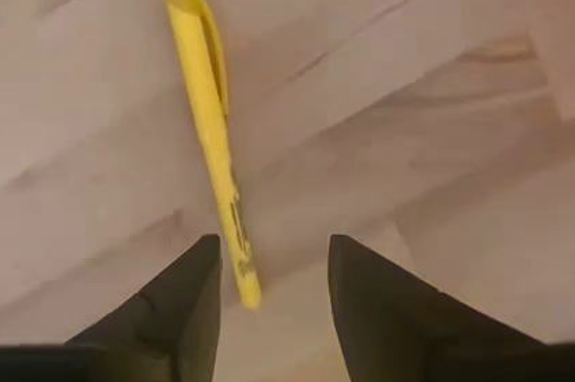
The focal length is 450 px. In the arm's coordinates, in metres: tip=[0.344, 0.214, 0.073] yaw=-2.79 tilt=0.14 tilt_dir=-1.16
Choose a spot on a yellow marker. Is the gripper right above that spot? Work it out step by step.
Yellow marker: pixel (198, 43)
Going straight down, the gripper lands at: (262, 180)
Gap right in the image ≈ -0.025 m
Gap up in the image ≈ 0.055 m
Image right, in the arm's axes = (cos(yaw), sin(yaw)) = (cos(-2.79), sin(-2.79)) = (-0.939, -0.344)
Image up, in the arm's axes = (-sin(yaw), cos(yaw)) = (0.344, -0.939)
Move = gap right · image right + gap up · image up = -0.025 · (-0.939, -0.344) + 0.055 · (0.344, -0.939) = (0.042, -0.043) m
Goal = tip + move = (0.344, 0.214) + (0.042, -0.043) = (0.386, 0.171) m
Length of the move = √(0.042² + (-0.043)²) = 0.060 m
Lined up (within 0.02 m)? 0.060 ≥ 0.02, so no
